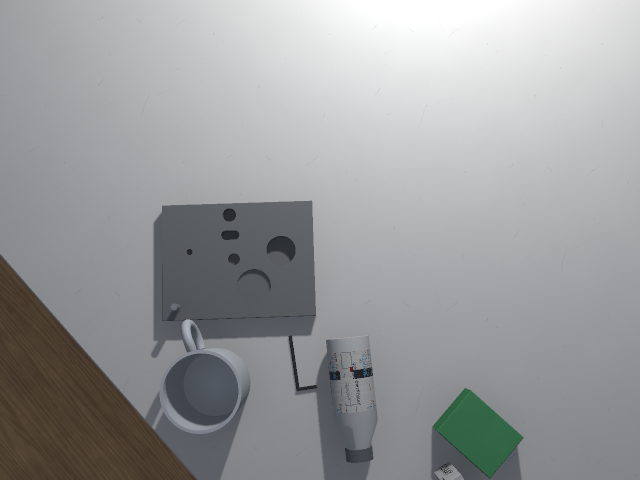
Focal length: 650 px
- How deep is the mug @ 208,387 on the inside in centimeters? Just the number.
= 9.8
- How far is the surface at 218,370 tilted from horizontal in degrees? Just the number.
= 0
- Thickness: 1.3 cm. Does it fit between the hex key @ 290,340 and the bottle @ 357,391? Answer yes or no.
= yes
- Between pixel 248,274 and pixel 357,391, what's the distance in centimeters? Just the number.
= 18.1
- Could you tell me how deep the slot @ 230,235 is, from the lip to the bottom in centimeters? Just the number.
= 1.4
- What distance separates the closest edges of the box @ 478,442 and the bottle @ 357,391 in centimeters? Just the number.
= 6.5
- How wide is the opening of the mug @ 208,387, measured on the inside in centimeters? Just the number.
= 7.5
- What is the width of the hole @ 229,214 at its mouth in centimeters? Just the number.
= 1.6
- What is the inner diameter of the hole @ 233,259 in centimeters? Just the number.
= 1.4
